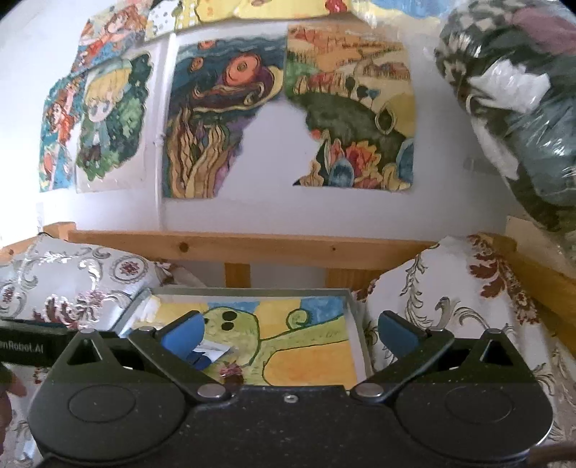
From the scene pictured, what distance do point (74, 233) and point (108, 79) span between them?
0.41 meters

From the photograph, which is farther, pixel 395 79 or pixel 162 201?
pixel 162 201

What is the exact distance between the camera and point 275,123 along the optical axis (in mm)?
484

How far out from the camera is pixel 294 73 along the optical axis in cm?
45.3

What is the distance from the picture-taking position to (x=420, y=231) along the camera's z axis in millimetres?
505

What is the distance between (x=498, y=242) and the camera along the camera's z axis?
1.350 feet

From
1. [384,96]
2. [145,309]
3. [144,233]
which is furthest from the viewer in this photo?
[144,233]

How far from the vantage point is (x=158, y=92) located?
48.0 centimetres

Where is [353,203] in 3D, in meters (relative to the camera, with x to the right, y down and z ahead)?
(0.121, -0.087, 0.508)

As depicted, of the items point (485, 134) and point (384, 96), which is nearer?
point (485, 134)

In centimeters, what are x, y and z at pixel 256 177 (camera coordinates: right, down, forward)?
(-6.9, -13.9, 51.4)

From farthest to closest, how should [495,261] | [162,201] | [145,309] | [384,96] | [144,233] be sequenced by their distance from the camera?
1. [162,201]
2. [144,233]
3. [384,96]
4. [145,309]
5. [495,261]

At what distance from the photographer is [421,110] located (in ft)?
1.46

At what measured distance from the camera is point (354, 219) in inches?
20.27

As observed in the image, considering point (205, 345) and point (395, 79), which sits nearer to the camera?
point (205, 345)

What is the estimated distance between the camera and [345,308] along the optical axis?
0.40m

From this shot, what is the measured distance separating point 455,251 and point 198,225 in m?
0.48

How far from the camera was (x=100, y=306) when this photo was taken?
341 millimetres

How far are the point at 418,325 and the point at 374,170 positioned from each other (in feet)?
1.01

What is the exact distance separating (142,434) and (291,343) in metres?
0.33

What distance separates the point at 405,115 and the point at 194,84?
44.2 centimetres

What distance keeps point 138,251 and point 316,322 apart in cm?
38.2

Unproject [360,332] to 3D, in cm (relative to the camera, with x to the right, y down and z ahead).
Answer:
(8.9, 10.8, 32.4)
